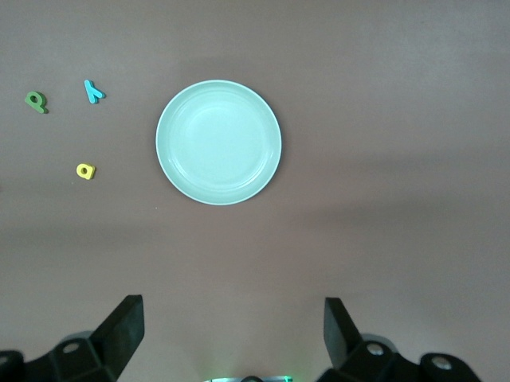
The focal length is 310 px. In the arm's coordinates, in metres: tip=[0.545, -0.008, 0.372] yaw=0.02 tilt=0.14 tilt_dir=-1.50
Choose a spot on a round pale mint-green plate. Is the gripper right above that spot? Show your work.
Round pale mint-green plate: at (218, 137)
Spot straight below the gripper: (246, 171)
Gap right in the image ≈ -0.045 m
Gap up in the image ≈ 0.058 m
Image right, in the arm's axes = (cos(yaw), sin(yaw)) = (cos(0.02), sin(0.02)) = (1.000, 0.020)
Image up, in the arm's axes = (-sin(yaw), cos(yaw)) = (-0.020, 1.000)
Move = gap right × image right + gap up × image up = -0.045 × (1.000, 0.020) + 0.058 × (-0.020, 1.000) = (-0.046, 0.057) m
New position = tip + move = (0.545, -0.008) + (-0.046, 0.057) = (0.499, 0.049) m
Distance to move = √((-0.046)² + 0.057²) = 0.073 m
Lined up (within 0.02 m)? 0.073 ≥ 0.02, so no
